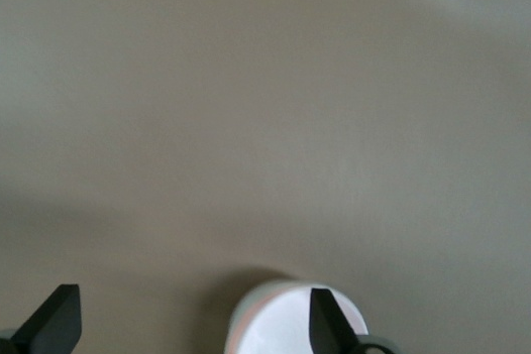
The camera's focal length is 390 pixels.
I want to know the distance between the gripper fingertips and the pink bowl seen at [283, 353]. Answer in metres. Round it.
0.20 m
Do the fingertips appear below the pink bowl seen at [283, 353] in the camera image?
no
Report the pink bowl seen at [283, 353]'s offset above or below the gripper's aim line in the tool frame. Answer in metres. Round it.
down 0.11 m
